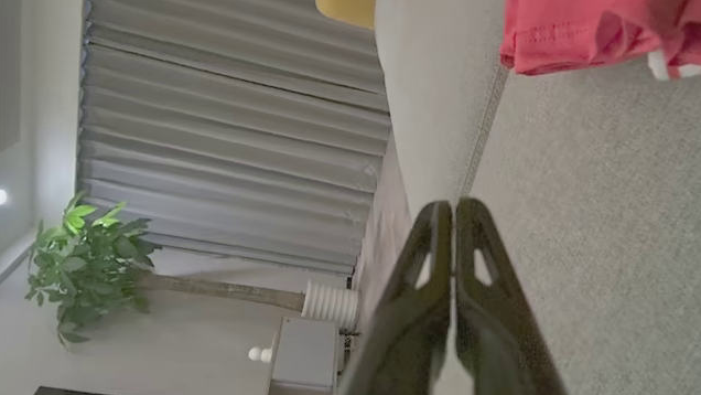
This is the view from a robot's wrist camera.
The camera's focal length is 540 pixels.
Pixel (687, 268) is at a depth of 157 mm.
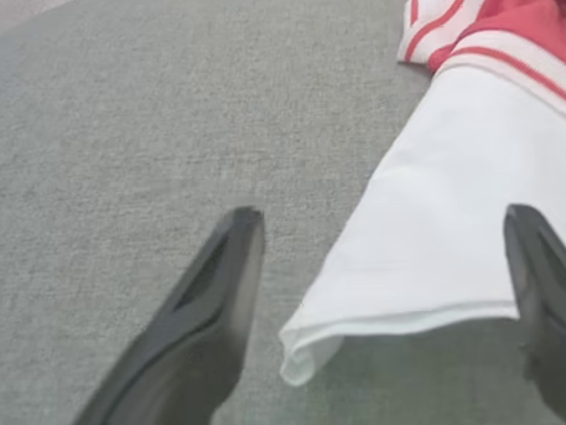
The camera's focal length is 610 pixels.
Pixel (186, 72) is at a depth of 264 mm.
